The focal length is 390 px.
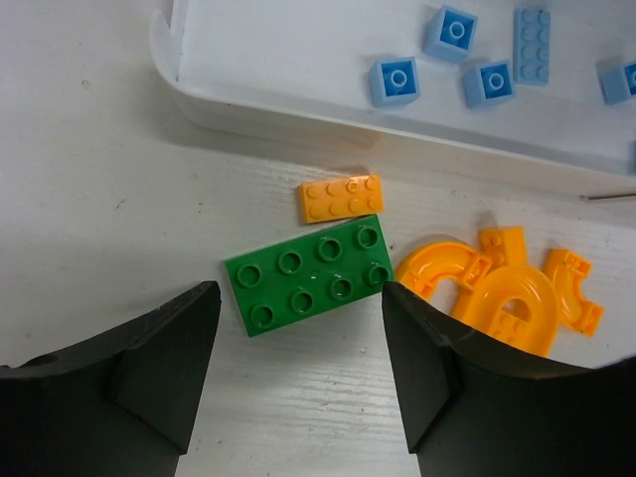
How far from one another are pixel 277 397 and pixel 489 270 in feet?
0.350

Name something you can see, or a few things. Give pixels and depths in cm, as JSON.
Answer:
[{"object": "flat green plastic brick", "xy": [308, 275], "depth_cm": 15.1}]

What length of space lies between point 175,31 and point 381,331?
14.1 cm

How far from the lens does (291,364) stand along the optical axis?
0.532ft

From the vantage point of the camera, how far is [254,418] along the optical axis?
0.525 ft

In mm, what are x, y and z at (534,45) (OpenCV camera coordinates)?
(95, -88, 170)

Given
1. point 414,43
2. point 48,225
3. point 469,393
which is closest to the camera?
point 469,393

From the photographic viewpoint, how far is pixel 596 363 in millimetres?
194

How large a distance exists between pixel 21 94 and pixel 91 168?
0.111 ft

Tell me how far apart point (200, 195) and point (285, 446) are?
0.110 metres

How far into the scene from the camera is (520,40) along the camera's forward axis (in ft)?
0.554

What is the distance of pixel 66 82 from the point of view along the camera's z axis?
0.460 feet

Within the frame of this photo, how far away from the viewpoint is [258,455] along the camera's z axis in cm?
16.1

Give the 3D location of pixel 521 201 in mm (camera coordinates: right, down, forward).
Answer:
(94, -20, 180)

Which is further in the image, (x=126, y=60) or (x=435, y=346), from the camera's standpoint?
(x=126, y=60)

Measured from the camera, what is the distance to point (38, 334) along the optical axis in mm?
142

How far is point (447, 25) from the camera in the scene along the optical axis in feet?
0.515

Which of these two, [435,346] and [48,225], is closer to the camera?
[435,346]
